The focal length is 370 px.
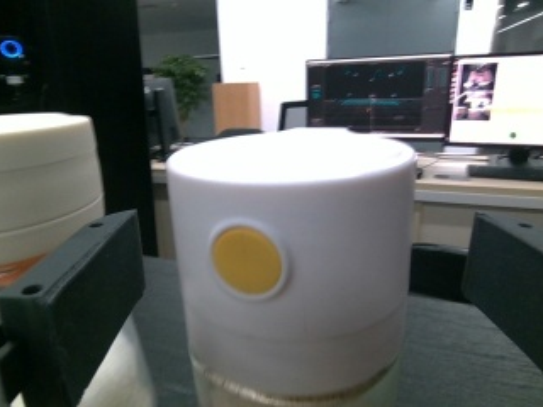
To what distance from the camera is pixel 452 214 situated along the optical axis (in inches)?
51.26

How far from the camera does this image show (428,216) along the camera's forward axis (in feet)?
4.382

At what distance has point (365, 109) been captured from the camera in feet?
5.327

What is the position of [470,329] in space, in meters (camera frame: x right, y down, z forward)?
(0.131, 0.083, 0.243)

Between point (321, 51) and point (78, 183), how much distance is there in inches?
124.72

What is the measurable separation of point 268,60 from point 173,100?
1462 millimetres

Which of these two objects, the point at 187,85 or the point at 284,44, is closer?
the point at 284,44

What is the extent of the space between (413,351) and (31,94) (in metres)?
1.509

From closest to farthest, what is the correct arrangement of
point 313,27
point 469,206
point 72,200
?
1. point 72,200
2. point 469,206
3. point 313,27

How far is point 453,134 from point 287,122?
39.67 inches

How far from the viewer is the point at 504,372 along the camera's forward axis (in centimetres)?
20.8

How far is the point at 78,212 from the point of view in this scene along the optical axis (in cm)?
13.2

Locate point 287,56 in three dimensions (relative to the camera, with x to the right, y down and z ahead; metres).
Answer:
(0.136, -1.250, 3.140)

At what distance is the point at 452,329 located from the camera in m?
0.244

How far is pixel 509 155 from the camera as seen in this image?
1.516m

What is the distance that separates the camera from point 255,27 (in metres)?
3.179

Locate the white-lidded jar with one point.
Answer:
(292, 255)

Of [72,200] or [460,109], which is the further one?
[460,109]
